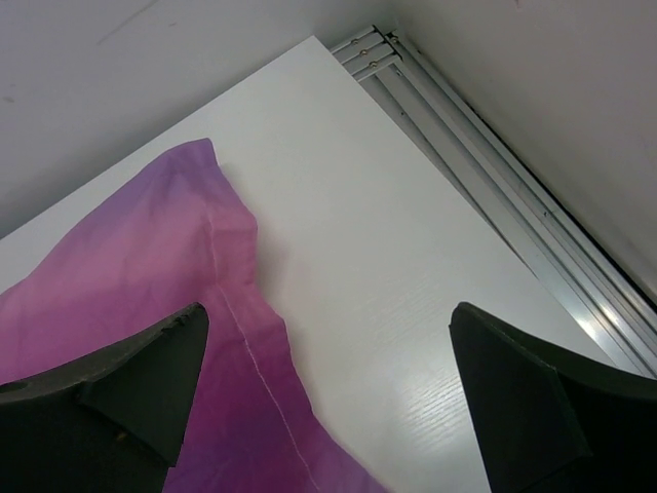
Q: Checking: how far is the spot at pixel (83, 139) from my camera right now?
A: about 56.6 centimeters
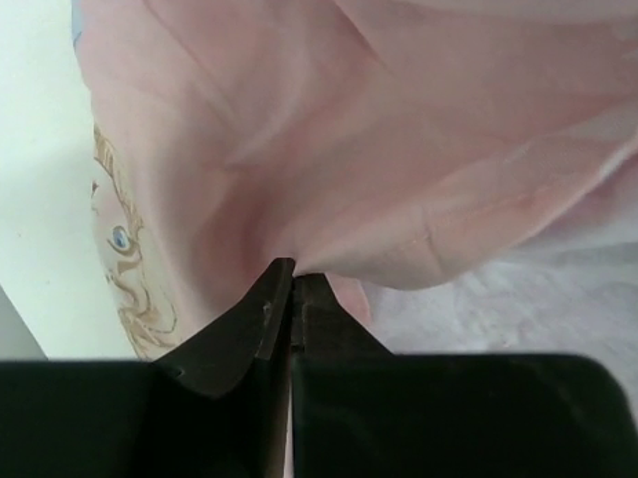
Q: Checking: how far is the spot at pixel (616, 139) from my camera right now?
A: about 15.0 centimeters
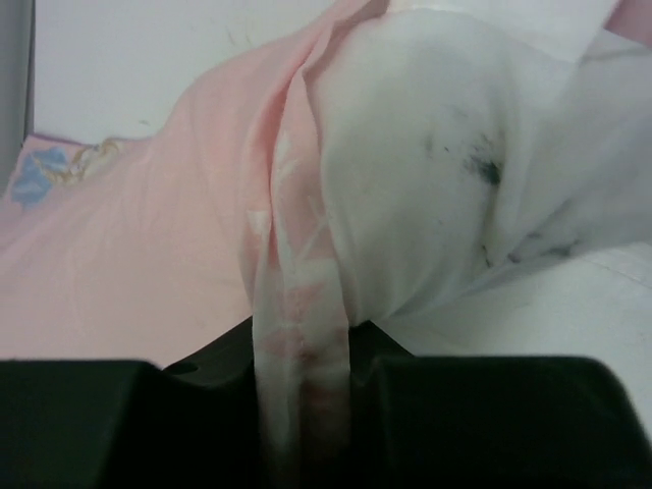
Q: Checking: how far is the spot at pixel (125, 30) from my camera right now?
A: about 35.2 centimeters
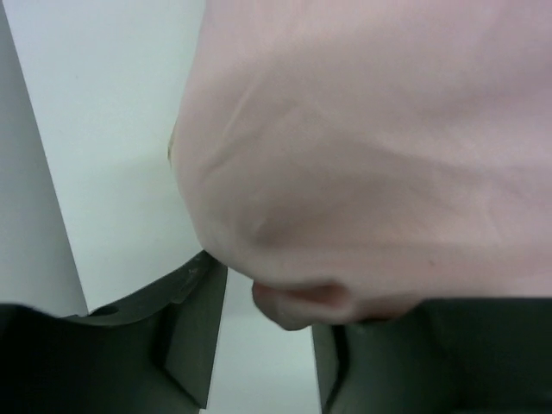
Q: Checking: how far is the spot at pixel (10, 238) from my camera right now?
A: about 34.1 centimeters
